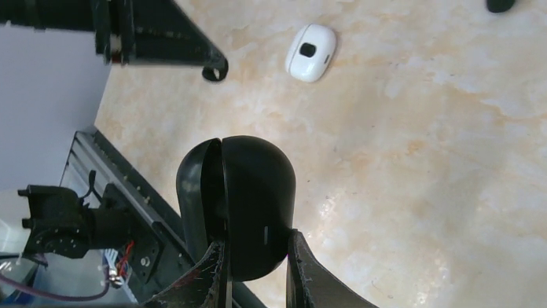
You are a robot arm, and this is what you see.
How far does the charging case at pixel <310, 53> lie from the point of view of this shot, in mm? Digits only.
320

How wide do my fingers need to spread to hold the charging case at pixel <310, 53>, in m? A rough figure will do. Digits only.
0.04

